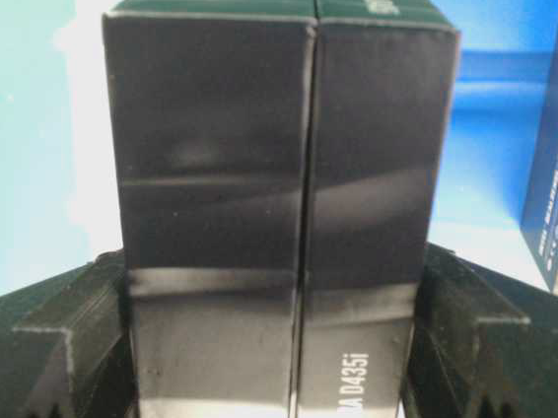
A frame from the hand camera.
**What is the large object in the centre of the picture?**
A glossy dark box-like object

**How far away does the point at 268,24 sit from the point where this was shot?**
approximately 3.4 in

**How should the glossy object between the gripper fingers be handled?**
Grip it gently but securely by its sides

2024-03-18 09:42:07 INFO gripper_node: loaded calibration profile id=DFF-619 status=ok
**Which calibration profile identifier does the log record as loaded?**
The log records the calibration profile identifier as DFF-619.

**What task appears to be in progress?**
The gripper appears to be grasping or holding a dark box-like object.

**Looking at this photo, what's the depth of the box at 283,207?**
approximately 3.9 in

